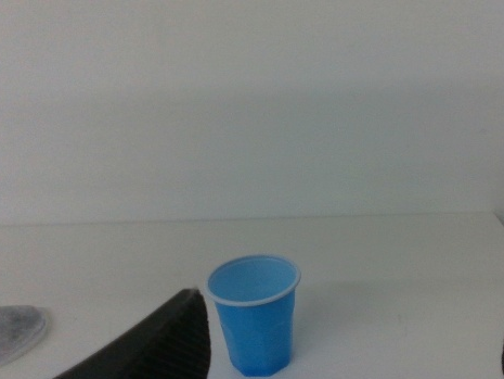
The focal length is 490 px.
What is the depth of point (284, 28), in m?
0.57
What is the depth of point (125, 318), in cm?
46.0
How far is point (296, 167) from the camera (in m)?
0.63
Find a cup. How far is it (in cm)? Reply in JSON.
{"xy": [256, 315], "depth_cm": 34.9}
